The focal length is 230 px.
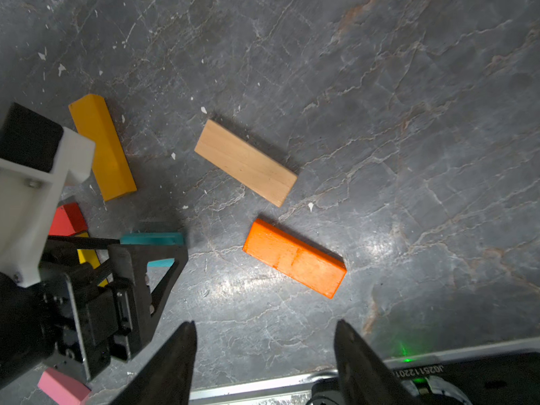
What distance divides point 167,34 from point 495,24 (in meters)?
0.258

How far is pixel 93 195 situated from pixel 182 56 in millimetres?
165

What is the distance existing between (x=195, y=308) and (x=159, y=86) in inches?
8.31

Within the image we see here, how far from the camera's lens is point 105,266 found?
155 millimetres

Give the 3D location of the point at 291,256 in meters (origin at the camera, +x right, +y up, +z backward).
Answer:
(0.019, -0.045, -0.202)

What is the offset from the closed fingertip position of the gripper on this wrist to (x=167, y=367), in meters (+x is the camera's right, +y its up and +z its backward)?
(-0.032, 0.004, 0.026)

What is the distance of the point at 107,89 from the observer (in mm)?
223

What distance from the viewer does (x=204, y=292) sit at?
0.240m

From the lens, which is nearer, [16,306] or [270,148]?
[16,306]

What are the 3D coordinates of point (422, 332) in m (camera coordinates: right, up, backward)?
(0.138, -0.110, -0.204)

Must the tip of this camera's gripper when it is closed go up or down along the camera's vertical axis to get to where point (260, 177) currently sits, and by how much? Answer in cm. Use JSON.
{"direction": "up", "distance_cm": 7.1}

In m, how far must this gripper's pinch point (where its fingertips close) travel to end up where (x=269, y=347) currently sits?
0.167

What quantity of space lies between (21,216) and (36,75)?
0.199m

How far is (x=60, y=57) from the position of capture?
0.227 m

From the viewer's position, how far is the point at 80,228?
24.5 cm

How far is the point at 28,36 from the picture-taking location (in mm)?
230

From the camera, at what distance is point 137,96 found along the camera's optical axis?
0.219 meters

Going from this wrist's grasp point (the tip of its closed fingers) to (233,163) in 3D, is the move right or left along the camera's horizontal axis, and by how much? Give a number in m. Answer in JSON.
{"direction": "left", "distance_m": 0.033}

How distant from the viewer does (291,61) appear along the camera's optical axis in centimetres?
18.9

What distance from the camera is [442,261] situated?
0.192m

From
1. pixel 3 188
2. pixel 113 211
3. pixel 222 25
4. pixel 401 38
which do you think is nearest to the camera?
pixel 3 188

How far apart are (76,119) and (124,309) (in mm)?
181

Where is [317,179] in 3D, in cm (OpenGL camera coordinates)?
(4.2, 1.9, -20.1)

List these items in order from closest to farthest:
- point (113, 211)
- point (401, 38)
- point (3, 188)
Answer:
point (3, 188) → point (401, 38) → point (113, 211)

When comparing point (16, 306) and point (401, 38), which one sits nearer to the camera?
point (16, 306)

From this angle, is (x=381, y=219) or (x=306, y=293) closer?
(x=381, y=219)

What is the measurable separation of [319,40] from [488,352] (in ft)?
0.942
